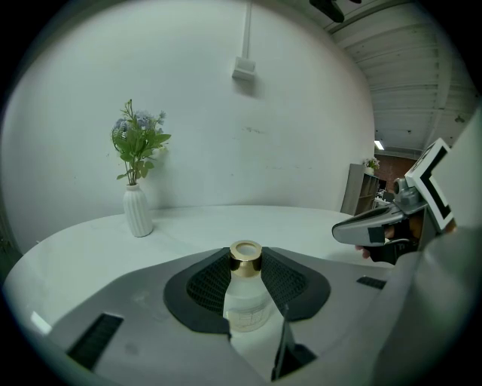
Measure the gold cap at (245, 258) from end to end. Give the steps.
Actual span ≈ 2.8 cm
Edges: (245, 240), (245, 277)
Span in the image = 277 - 240 = 37 px
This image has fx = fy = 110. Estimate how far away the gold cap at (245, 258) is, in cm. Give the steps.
Depth = focal length × actual span / span in the image = 110 × 2.8 / 37 = 8.3 cm
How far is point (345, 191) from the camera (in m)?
0.773
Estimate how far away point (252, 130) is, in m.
0.417
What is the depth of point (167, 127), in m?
0.315
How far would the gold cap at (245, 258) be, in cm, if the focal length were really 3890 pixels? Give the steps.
Depth = focal length × actual span / span in the image = 3890 × 2.8 / 37 = 294.4 cm
